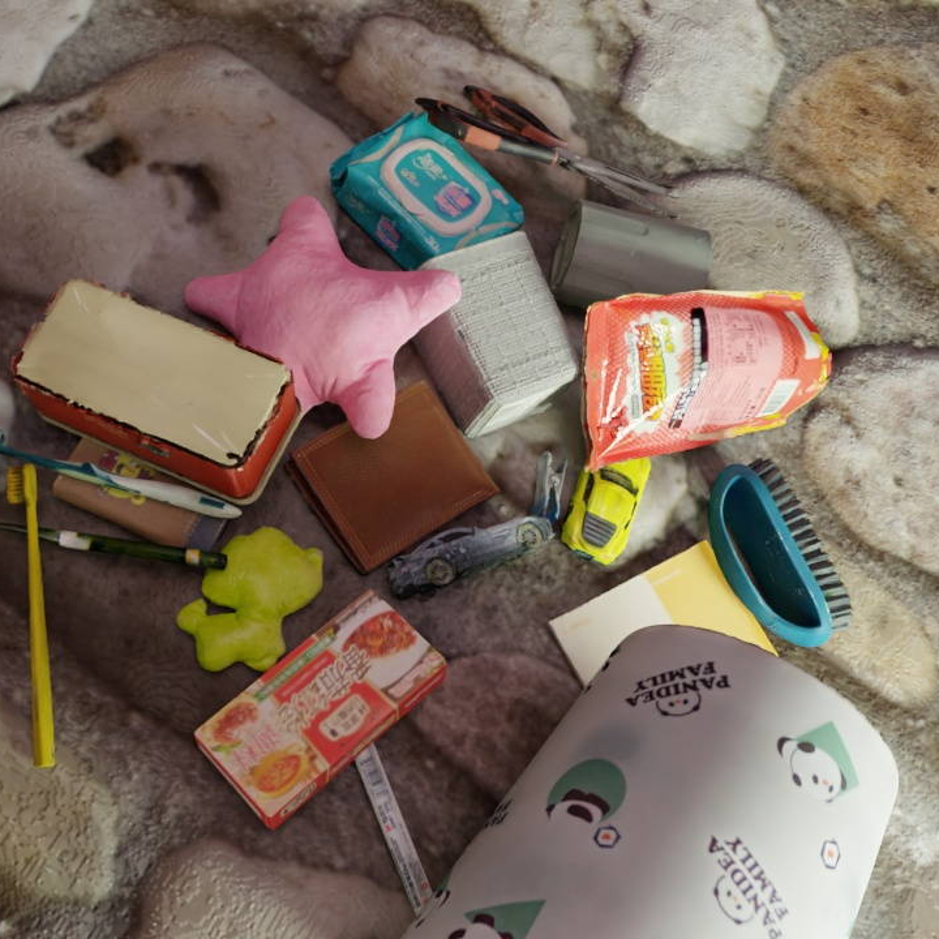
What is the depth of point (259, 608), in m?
0.773
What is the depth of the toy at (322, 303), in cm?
83.4
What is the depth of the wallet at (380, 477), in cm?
84.2
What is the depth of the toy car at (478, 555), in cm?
81.9
